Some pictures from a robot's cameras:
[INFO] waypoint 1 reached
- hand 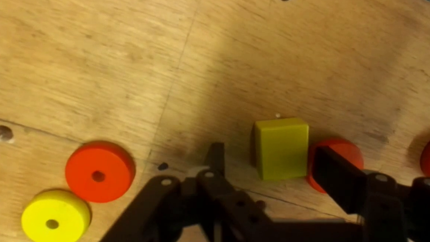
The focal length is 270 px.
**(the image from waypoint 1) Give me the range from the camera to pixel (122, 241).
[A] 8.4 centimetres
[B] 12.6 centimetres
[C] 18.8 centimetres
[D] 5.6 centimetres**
A

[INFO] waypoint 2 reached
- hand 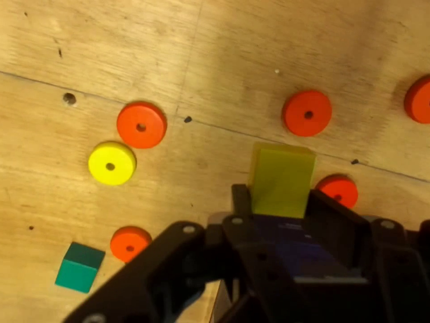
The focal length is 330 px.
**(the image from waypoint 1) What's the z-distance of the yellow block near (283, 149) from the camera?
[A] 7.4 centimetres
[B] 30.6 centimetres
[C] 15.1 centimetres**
C

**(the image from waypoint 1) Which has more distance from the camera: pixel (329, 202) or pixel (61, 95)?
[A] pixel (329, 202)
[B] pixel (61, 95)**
A

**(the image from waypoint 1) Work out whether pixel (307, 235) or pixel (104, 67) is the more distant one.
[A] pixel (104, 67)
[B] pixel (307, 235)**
A

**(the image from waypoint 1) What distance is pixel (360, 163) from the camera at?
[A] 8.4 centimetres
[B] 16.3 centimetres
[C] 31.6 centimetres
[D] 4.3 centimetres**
B

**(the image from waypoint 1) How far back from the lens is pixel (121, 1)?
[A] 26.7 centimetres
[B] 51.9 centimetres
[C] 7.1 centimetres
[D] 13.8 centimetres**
D

